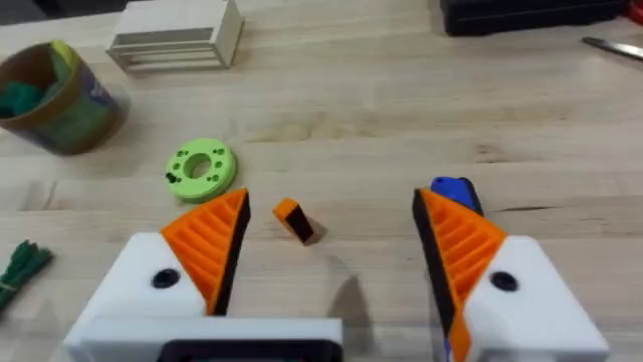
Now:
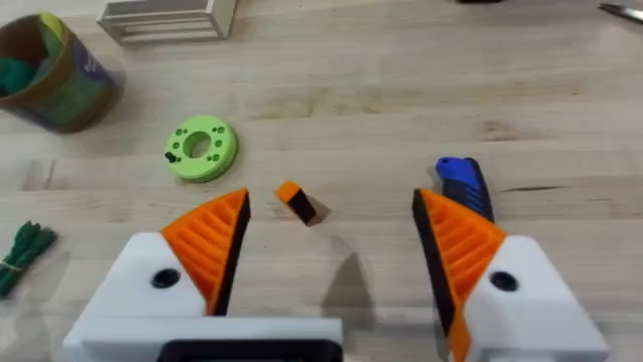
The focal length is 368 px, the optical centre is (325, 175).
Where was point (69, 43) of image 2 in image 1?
[78, 69]
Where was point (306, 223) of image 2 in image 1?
[304, 243]
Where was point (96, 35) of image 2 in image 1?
[104, 64]
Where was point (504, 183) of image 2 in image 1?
[498, 203]
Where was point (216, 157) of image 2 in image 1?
[216, 177]
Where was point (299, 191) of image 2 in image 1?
[297, 207]
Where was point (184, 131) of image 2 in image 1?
[185, 152]
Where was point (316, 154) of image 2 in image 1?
[314, 175]
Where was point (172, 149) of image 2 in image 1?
[172, 170]
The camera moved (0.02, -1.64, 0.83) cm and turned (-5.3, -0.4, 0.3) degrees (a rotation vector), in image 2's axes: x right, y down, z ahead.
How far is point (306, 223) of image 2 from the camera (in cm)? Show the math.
In image 1: (304, 243)
Lens distortion: small
With the camera's turn undone = (304, 243) rotated by (5.3, 0.4, -0.3) degrees = (307, 208)
Parallax in y = 208 - 223 = -15 px
Pixels from centre = 208 - 175 = 33 px
Depth = (focal length · move down - pixels from centre · move ahead) / parallax = (368 · (-1.64) - 33 · 0.83) / (-15) = (-603.52 - 27.39) / (-15) = -630.91 / (-15) = 42.1 cm
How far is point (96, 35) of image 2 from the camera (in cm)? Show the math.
In image 1: (104, 64)
Lens distortion: small
With the camera's turn undone = (104, 64) rotated by (5.3, 0.4, -0.3) degrees = (100, 27)
Parallax in y = 27 - 35 = -8 px, too small to triangulate
Estimated depth ≈ 59.8 cm
